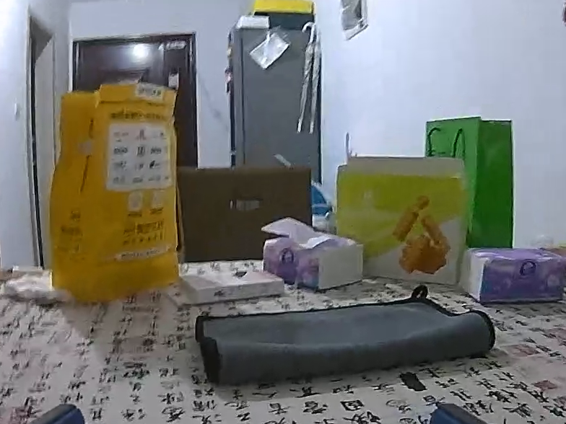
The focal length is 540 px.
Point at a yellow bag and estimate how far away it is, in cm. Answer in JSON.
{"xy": [115, 178], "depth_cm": 71.4}
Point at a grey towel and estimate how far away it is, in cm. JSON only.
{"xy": [255, 347], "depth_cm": 47.5}
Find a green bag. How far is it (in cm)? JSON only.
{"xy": [479, 142], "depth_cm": 81.8}
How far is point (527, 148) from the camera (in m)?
1.263
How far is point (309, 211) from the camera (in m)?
1.577
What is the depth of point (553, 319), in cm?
61.9
